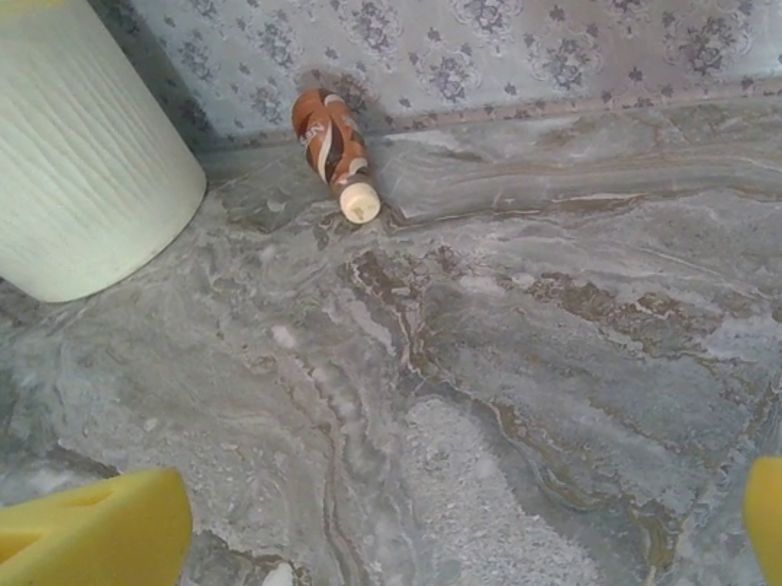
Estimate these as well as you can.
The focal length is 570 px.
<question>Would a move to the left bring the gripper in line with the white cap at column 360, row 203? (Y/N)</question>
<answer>Y</answer>
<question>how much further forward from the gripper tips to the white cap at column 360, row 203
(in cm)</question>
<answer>39 cm ahead.</answer>
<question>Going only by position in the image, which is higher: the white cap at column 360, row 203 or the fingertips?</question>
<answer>The white cap at column 360, row 203 is higher in the image.</answer>
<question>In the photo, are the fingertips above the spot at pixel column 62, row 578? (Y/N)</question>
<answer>Y.</answer>
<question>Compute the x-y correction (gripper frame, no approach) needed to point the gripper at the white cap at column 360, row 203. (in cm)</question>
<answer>It's 8 cm to the left and 7 cm down.</answer>
